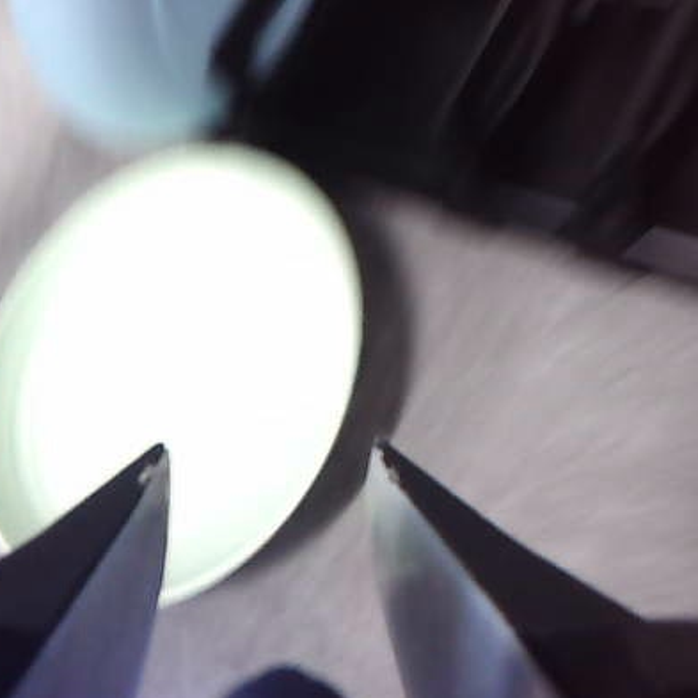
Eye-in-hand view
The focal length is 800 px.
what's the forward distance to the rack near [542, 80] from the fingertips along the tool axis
Roughly 19.5 cm.
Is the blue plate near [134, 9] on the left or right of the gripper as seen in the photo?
Left.
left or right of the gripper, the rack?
Right.
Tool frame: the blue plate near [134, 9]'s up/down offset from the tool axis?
6.8 cm up.
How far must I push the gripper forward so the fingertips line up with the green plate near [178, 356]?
Roughly 21.3 cm.
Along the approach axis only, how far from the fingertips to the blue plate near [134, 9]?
Roughly 18.1 cm.
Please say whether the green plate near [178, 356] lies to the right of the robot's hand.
No.
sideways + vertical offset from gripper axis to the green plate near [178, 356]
4.1 cm left and 7.8 cm down.
